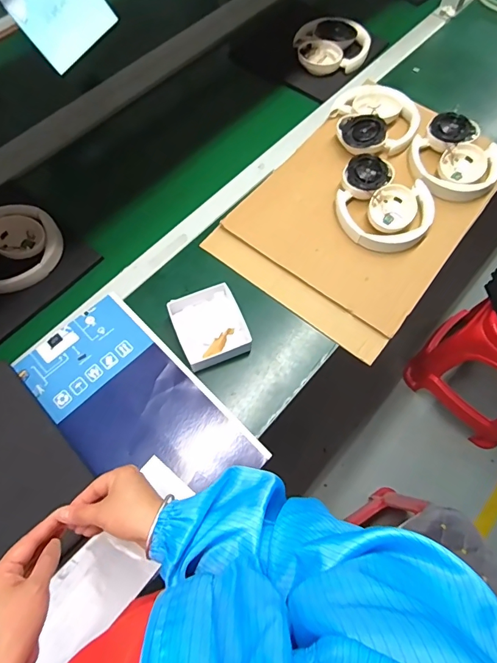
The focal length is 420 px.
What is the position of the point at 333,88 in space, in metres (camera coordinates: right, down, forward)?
(0.180, -0.512, 0.868)

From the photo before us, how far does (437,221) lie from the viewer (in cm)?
69.8

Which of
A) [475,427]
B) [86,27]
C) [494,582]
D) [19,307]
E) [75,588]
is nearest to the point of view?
[86,27]

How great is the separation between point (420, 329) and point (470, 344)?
1.338 ft

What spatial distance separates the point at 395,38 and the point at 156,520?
3.528ft

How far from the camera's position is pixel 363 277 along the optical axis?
2.170 feet

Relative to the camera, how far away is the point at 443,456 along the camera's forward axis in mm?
1281

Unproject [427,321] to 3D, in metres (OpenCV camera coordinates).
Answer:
(0.628, -0.035, 1.463)

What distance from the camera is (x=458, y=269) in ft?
4.945

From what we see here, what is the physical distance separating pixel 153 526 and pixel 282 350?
31.6 cm

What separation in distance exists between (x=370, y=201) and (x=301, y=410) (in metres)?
0.887

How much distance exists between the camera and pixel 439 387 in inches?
48.68

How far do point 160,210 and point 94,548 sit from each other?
54.3 cm

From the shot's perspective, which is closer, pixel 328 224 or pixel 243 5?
pixel 328 224

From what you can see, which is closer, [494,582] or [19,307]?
[19,307]

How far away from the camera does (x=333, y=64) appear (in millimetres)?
856

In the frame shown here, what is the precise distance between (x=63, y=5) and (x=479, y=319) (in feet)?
3.389

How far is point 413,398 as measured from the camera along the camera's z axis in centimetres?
131.2

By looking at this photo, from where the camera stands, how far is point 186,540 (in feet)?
1.174

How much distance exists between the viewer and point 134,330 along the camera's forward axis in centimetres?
63.7

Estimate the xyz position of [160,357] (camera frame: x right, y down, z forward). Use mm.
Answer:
(-130, 38, 620)

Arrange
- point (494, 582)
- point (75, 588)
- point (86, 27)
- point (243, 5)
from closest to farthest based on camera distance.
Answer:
1. point (86, 27)
2. point (75, 588)
3. point (494, 582)
4. point (243, 5)

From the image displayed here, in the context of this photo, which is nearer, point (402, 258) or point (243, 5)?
point (402, 258)
